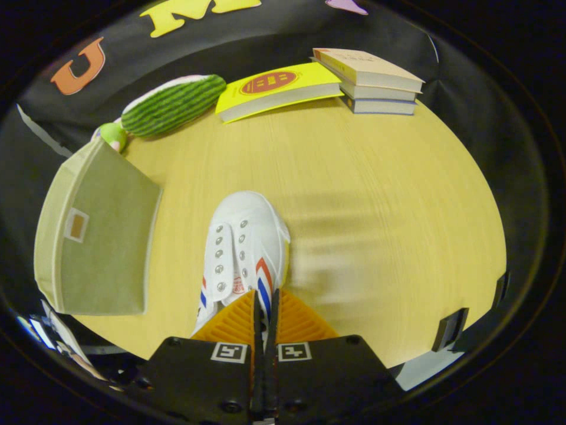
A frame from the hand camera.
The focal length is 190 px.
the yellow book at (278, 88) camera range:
30.9 centimeters
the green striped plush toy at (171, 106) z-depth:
30.2 centimeters
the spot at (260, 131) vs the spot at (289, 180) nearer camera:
the spot at (289, 180)
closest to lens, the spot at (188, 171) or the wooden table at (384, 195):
the wooden table at (384, 195)
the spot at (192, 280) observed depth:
21.4 centimeters
